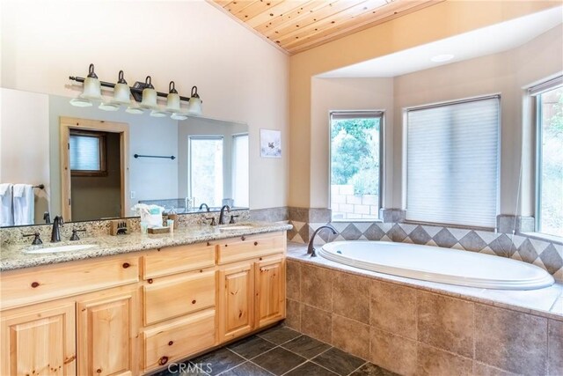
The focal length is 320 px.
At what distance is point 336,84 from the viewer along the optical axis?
3.47 metres

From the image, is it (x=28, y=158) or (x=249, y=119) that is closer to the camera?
(x=28, y=158)

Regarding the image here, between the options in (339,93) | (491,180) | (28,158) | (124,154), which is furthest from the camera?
(339,93)

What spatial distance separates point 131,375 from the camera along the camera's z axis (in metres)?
1.93

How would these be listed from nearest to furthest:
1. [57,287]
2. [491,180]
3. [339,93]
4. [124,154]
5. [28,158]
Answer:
[57,287] < [28,158] < [124,154] < [491,180] < [339,93]

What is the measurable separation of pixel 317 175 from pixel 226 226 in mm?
1203

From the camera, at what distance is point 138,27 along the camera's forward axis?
248cm

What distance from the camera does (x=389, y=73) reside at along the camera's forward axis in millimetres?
3318

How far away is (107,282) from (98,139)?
3.54 feet

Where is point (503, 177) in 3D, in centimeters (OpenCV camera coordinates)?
(193, -9, 281)

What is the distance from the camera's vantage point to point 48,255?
5.35 feet

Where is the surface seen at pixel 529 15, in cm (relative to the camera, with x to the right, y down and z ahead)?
(168, -117, 219)

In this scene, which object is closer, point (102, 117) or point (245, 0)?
point (102, 117)

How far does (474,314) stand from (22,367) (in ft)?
7.87

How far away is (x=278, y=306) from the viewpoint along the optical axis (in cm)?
277

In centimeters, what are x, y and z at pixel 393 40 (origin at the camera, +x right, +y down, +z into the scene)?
(98, -129, 282)

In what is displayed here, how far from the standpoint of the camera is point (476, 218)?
9.73ft

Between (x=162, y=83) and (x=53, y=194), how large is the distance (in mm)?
1165

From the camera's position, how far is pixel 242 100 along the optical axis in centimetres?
323

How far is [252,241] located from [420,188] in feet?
6.20

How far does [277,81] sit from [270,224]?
1.66 meters

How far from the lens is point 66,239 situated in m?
2.09

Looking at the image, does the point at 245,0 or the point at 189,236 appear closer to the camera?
the point at 189,236
